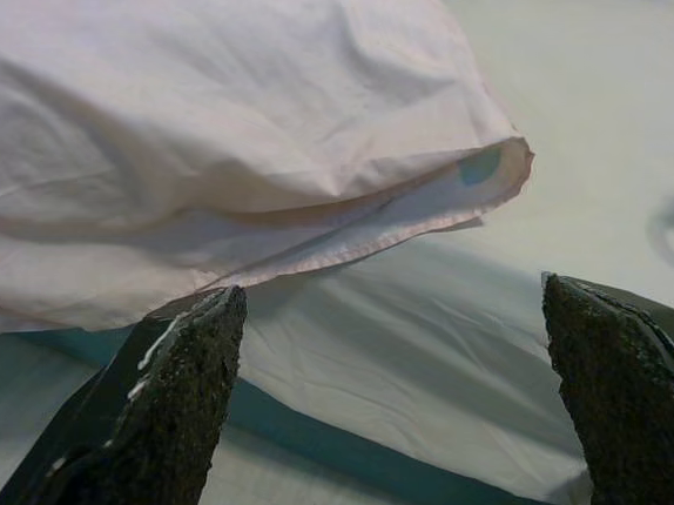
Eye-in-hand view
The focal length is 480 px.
By my estimate, pixel (196, 236) is 295 millimetres from the camera.
Pixel (93, 207) is farther from the camera than pixel (600, 492) by 177 millimetres.
Pixel (196, 236) lies at a distance from pixel (460, 268) of about 171 millimetres.
